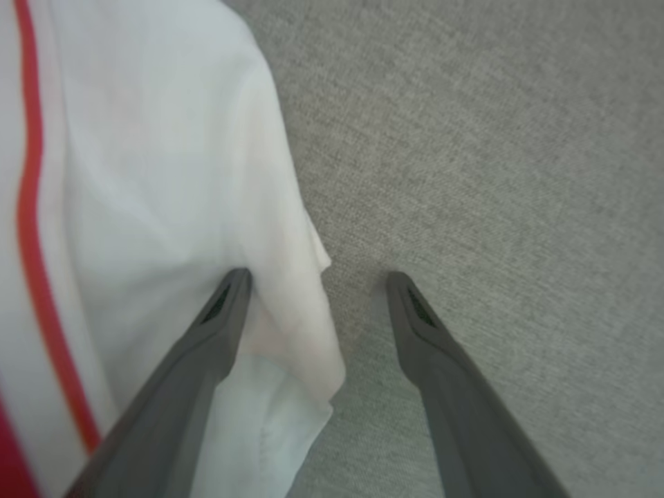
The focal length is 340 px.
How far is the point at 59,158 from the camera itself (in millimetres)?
84

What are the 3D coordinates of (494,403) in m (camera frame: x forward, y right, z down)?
(0.066, 0.031, 0.029)

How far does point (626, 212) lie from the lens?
121mm

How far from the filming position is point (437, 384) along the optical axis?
0.074m

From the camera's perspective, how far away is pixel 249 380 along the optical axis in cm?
10.1

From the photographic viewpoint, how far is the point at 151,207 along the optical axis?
90 mm

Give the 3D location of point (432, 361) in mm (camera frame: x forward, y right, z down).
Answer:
(77, 22, 25)

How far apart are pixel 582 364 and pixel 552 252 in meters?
0.043

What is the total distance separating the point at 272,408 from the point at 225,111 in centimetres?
8.8

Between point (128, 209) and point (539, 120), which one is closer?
point (128, 209)

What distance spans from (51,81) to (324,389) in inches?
4.56

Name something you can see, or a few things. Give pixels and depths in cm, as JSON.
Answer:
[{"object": "white sleeve", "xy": [137, 173], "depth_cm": 8.9}]

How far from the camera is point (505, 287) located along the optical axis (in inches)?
4.50

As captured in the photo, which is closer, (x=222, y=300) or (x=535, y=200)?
(x=222, y=300)

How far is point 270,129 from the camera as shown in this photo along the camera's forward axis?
9.0cm

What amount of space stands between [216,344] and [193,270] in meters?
0.028

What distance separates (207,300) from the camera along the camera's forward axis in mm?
88
